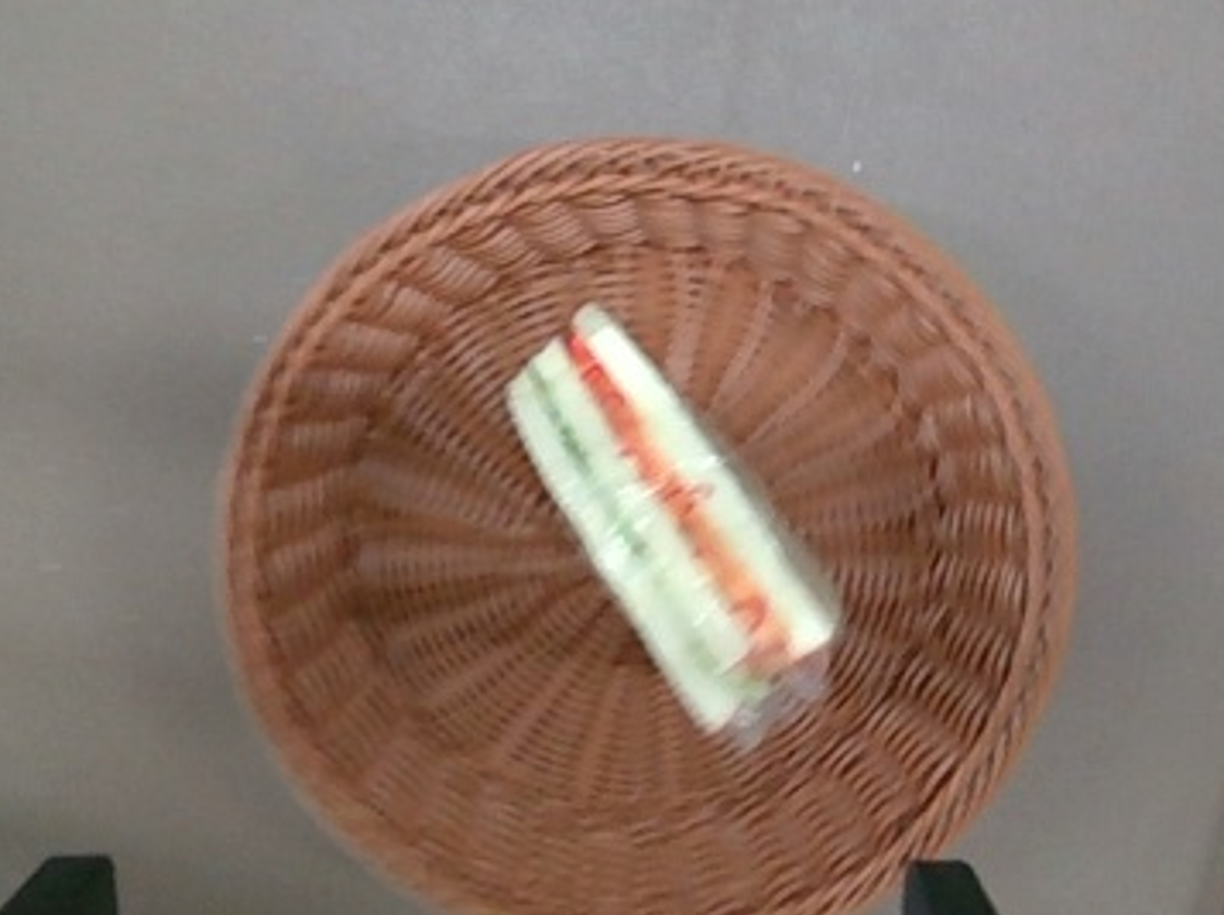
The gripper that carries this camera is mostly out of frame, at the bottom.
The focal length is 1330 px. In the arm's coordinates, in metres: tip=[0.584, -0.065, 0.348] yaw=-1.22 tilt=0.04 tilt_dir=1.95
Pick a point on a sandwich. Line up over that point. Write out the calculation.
Sandwich: at (677, 512)
Going straight down, the gripper lands at: (608, 476)
Error right in the image ~ 0.022 m
Error up in the image ~ -0.008 m
Image right, in the arm's axes = (cos(yaw), sin(yaw)) = (cos(-1.22), sin(-1.22)) = (0.344, -0.939)
Image up, in the arm's axes = (-sin(yaw), cos(yaw)) = (0.939, 0.344)
Move = error right * image right + error up * image up = 0.022 * (0.344, -0.939) + (-0.008) * (0.939, 0.344) = (0.000, -0.023) m
New position = tip + move = (0.584, -0.065) + (0.000, -0.023) = (0.584, -0.088) m
Distance to move = sqrt(0.000**2 + (-0.023)**2) = 0.023 m
Already lined up (within 0.02 m)? 0.023 >= 0.02, so no
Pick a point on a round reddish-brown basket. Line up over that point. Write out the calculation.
Round reddish-brown basket: at (337, 645)
Going straight down, the gripper lands at: (608, 476)
Error right in the image ~ -0.105 m
Error up in the image ~ -0.074 m
Image right, in the arm's axes = (cos(yaw), sin(yaw)) = (cos(-1.22), sin(-1.22)) = (0.344, -0.939)
Image up, in the arm's axes = (-sin(yaw), cos(yaw)) = (0.939, 0.344)
Move = error right * image right + error up * image up = -0.105 * (0.344, -0.939) + (-0.074) * (0.939, 0.344) = (-0.106, 0.073) m
New position = tip + move = (0.584, -0.065) + (-0.106, 0.073) = (0.478, 0.008) m
Distance to move = sqrt((-0.106)**2 + 0.073**2) = 0.129 m
Already lined up (within 0.02 m)? 0.129 >= 0.02, so no
